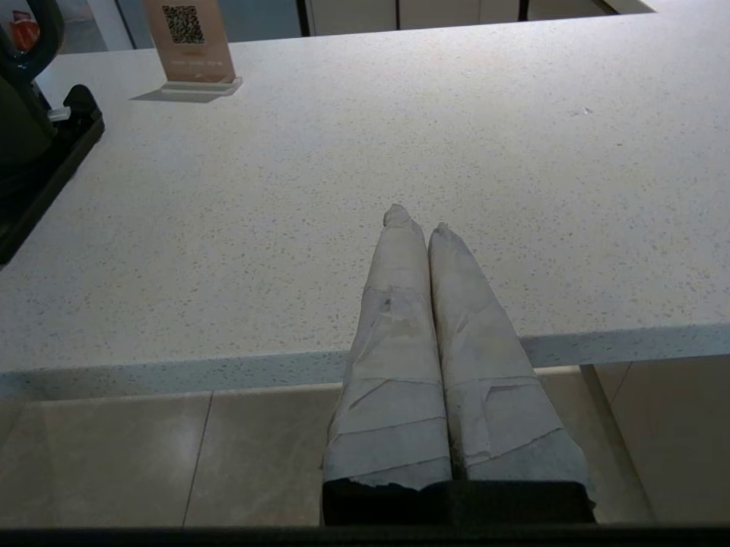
* **which farther the QR card stand seen at (188, 45) vs the spot at pixel (163, 231):** the QR card stand seen at (188, 45)
* **point-to-point distance the spot at pixel (502, 154)–the QR card stand seen at (188, 45):** 40.7 centimetres
* **closer to camera (the spot at pixel (689, 348) vs the spot at pixel (645, 422)):** the spot at pixel (689, 348)
